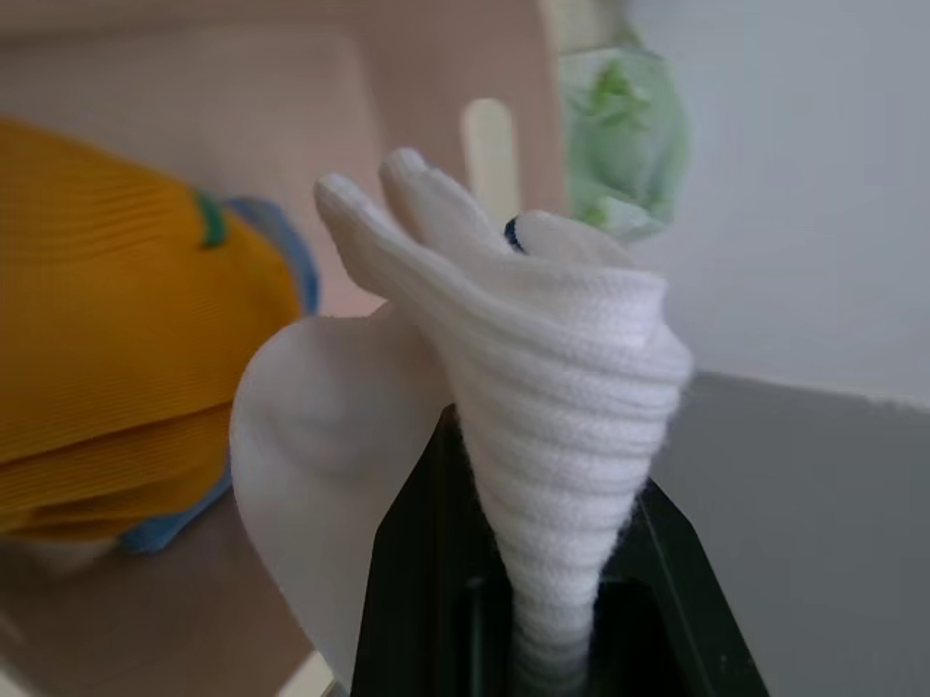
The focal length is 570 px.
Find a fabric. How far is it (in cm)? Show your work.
Position in the image: (140, 305)
Edges: (148, 170), (148, 514)
Span in pixels = 514 − 170 = 344 px
True span ≈ 8.5 cm
Distance from the camera = focal length × true span ÷ span in pixels = 570 × 8.5 ÷ 344 = 14.1 cm
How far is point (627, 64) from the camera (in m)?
0.432
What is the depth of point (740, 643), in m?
0.055
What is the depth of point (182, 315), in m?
0.137
